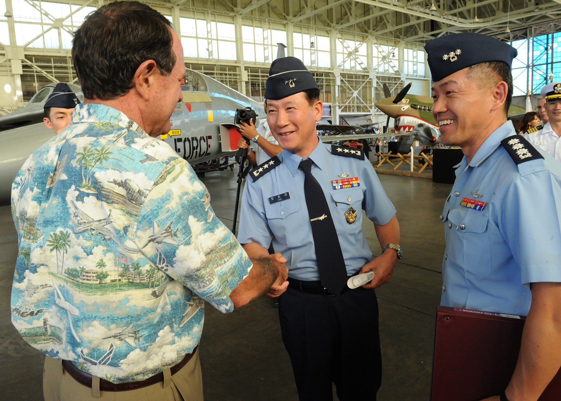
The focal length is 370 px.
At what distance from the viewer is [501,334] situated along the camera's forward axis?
1.03 meters

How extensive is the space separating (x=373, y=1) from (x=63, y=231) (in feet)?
73.3

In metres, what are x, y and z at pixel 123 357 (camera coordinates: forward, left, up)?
(1.00, 0.42, -0.42)

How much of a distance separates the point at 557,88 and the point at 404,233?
2.74m

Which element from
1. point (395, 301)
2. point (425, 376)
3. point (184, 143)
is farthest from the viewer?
point (184, 143)

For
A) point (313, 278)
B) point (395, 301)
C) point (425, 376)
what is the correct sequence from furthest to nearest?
1. point (395, 301)
2. point (425, 376)
3. point (313, 278)

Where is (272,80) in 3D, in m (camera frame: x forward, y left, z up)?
(1.75, 0.04, 0.56)

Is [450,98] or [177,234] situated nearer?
[177,234]

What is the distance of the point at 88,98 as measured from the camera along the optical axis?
106 cm

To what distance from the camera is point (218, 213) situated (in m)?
7.41

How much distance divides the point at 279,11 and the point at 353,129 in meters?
11.9

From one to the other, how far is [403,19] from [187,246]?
3381cm

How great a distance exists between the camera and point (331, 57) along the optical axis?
2761 cm

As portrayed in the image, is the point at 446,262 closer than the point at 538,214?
No

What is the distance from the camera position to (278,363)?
8.99ft

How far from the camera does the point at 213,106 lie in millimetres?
6941

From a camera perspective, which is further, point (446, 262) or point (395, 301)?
point (395, 301)

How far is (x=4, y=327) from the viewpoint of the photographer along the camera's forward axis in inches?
132

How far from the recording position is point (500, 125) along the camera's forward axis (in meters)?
1.26

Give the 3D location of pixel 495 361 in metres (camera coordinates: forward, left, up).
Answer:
(1.05, -0.60, -0.45)

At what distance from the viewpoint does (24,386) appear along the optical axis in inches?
98.4

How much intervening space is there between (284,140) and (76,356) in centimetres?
117

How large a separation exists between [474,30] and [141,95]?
36.3m
